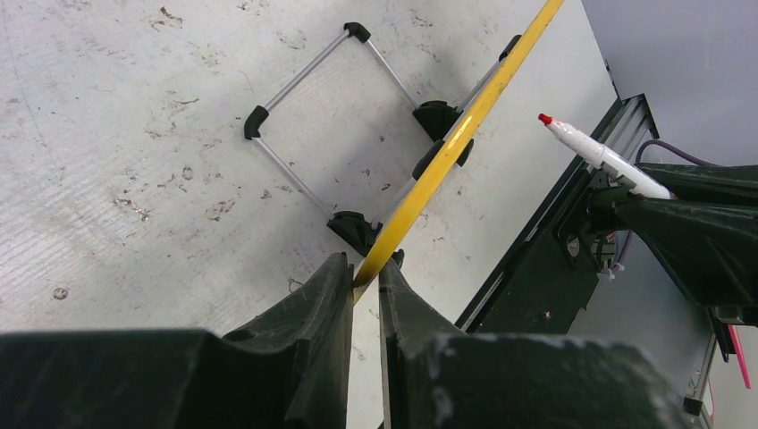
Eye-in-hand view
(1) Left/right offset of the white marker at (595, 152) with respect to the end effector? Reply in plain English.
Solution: Measured sideways from the fingers, the position of the white marker at (595, 152) is 10.0 centimeters right.
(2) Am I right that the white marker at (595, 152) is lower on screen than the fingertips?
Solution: No.
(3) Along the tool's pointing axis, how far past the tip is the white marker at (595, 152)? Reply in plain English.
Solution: The gripper's remaining advance to be level with the white marker at (595, 152) is 4.8 centimeters.
